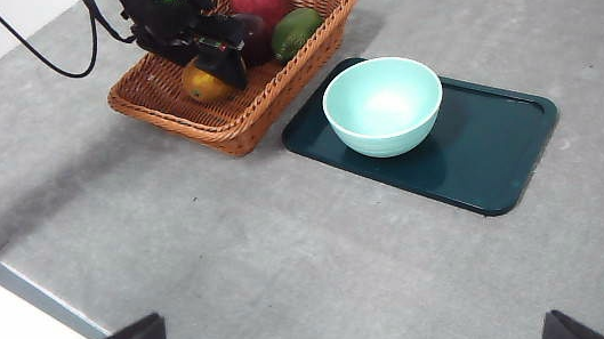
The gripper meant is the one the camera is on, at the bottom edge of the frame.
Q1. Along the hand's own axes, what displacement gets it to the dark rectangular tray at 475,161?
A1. Right 122 millimetres, then down 75 millimetres, then forward 395 millimetres

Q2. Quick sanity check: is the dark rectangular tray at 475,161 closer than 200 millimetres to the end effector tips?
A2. No

